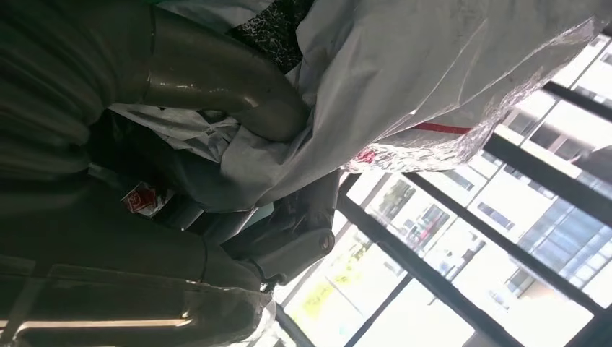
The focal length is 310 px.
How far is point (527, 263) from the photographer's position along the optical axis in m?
2.398

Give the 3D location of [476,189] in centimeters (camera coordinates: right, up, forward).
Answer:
(149.1, -10.5, 268.3)

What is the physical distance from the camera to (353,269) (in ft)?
9.640

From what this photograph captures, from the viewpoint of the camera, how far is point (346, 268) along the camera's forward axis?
2970 millimetres

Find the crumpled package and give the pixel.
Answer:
(433, 65)

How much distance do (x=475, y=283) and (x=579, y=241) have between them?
788 mm

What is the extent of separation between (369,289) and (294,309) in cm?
73.3

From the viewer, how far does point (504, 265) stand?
8.122 feet

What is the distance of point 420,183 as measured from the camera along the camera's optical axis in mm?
2911

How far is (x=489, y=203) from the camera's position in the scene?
2617 millimetres

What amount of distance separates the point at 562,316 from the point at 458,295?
2.244ft

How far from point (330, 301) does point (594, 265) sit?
79.35 inches

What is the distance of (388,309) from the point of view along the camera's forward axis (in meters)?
2.743

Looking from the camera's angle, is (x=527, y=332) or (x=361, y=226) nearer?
(x=527, y=332)

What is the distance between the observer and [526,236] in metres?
2.452

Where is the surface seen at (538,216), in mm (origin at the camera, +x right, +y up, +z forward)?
(1860, -309, 2447)
